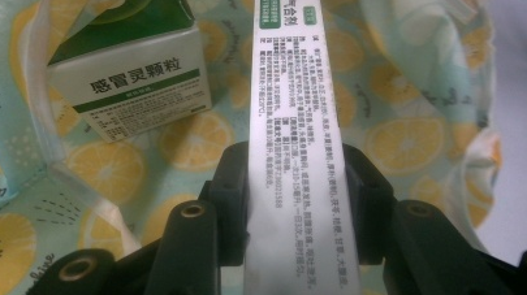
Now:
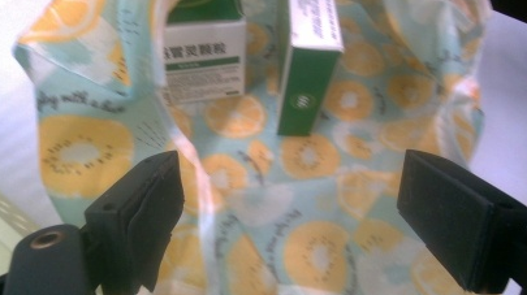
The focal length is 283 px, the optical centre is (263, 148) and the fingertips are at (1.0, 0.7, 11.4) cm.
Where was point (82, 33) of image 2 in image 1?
out of view
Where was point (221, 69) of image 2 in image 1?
[180, 87]
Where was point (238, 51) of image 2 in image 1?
[196, 62]
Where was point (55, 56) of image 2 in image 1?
out of view
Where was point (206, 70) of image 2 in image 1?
[161, 93]
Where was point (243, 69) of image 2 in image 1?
[206, 80]
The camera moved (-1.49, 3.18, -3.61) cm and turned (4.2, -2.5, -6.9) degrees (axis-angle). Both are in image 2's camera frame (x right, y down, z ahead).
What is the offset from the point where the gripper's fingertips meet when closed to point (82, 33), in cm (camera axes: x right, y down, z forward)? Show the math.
Match in image 1: out of view, so can't triangulate
Estimated depth ≈ 14.1 cm
Right of the camera = (x − centre x) × depth / focal length = (82 − 263) × 14.1 / 283 = -9.0 cm
Down from the camera = (y − centre y) × depth / focal length = (33 − 148) × 14.1 / 283 = -5.7 cm
Offset = (right, down, depth) − fingertips = (-9.0, -5.7, 14.1) − (1.0, 0.7, 11.4) = (-10.0, -6.4, 2.7) cm
Between the fingers? no
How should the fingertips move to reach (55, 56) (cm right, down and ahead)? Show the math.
Match in image 1: out of view, so can't triangulate
Estimated depth ≈ 13.8 cm
Right of the camera ≈ -10.3 cm
Down from the camera ≈ -4.5 cm
Offset = (right, down, depth) − fingertips = (-10.3, -4.5, 13.8) − (1.0, 0.7, 11.4) = (-11.3, -5.2, 2.4) cm
Between the fingers? no
